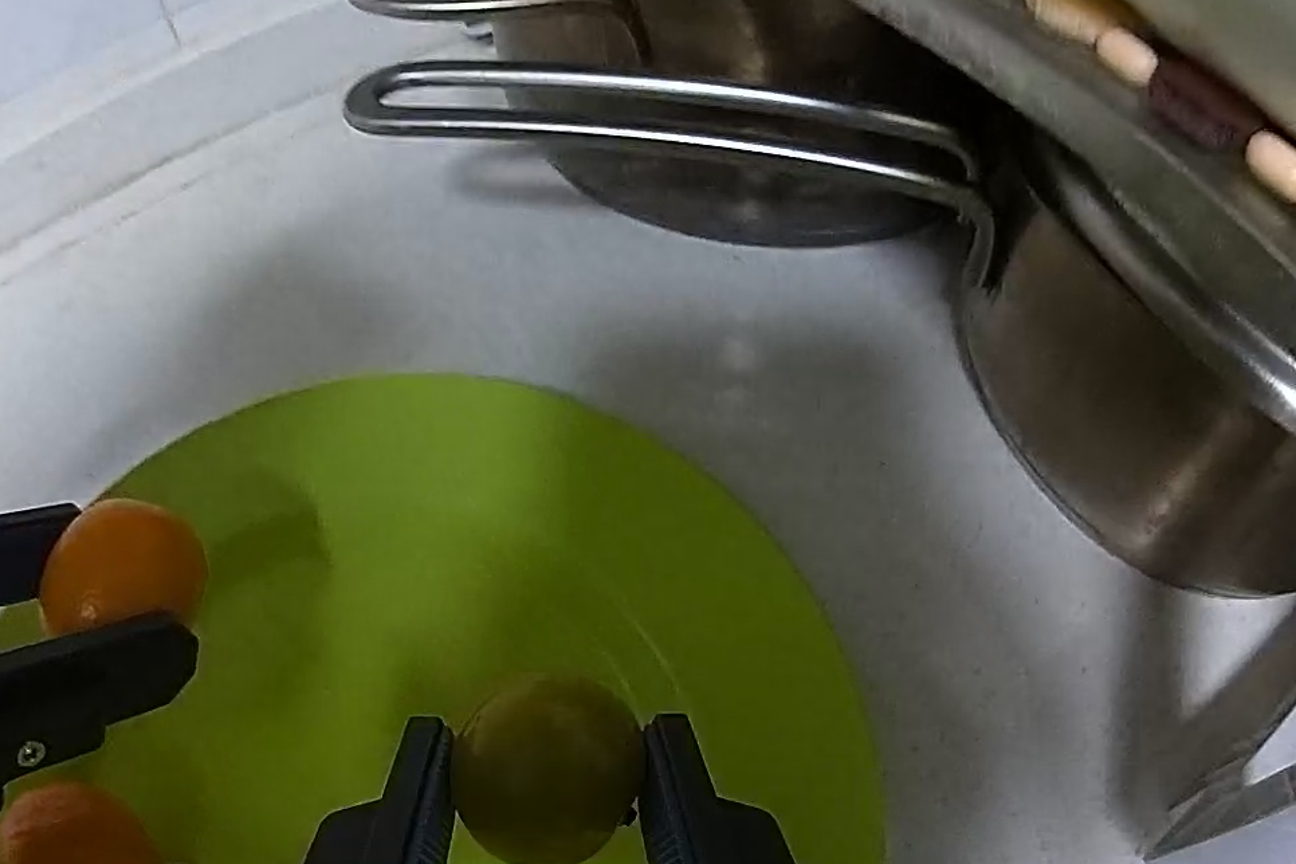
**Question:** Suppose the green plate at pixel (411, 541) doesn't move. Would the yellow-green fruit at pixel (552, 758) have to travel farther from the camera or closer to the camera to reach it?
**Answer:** farther

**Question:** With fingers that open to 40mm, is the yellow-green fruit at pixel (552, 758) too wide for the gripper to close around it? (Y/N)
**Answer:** N

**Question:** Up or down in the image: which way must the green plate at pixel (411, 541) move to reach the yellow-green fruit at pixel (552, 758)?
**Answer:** down

